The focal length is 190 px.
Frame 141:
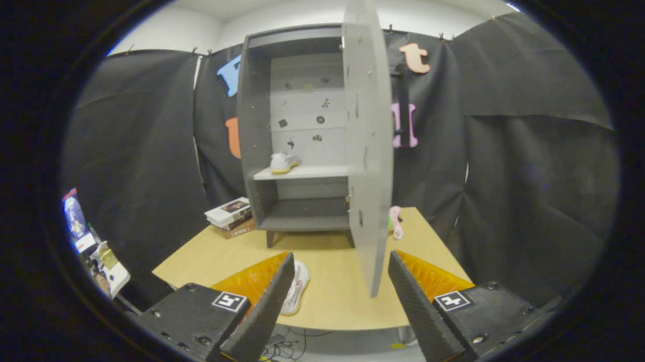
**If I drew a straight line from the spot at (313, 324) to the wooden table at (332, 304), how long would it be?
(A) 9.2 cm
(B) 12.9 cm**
(A)

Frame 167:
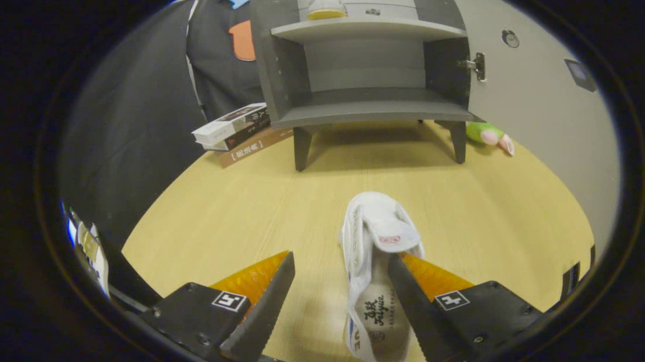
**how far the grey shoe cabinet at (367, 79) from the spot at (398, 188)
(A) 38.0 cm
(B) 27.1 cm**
(A)

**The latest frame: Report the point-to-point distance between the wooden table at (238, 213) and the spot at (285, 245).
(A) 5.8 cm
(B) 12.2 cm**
(B)

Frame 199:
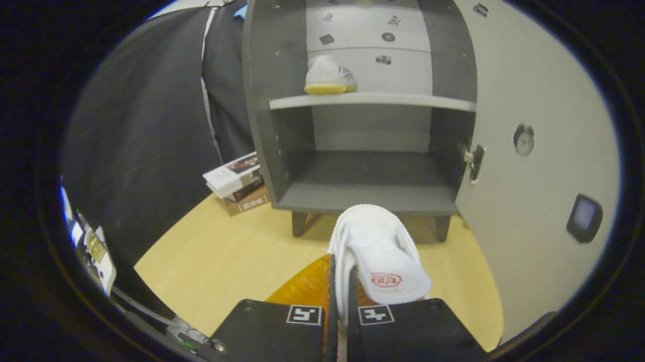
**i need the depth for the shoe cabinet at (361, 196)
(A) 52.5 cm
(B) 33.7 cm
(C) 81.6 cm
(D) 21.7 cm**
(B)

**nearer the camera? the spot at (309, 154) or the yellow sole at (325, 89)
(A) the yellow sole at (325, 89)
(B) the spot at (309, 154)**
(A)

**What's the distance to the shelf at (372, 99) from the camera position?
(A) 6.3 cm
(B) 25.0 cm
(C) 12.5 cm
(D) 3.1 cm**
(B)

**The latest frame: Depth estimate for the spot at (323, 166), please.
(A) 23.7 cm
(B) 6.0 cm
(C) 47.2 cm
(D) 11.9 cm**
(C)

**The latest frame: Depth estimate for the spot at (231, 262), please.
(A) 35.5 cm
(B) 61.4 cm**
(A)

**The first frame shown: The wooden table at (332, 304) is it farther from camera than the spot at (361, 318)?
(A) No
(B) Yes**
(B)

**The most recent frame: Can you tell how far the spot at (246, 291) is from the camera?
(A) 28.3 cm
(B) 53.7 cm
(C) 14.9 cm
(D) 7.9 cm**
(A)

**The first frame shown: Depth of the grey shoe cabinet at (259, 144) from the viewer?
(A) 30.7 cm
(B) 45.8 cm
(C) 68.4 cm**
(C)

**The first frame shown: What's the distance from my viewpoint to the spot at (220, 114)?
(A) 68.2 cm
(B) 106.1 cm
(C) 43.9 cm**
(B)

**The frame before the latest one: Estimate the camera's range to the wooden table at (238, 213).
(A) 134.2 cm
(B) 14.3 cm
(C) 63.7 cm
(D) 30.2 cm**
(D)

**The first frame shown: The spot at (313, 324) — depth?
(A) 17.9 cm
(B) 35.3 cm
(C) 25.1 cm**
(B)

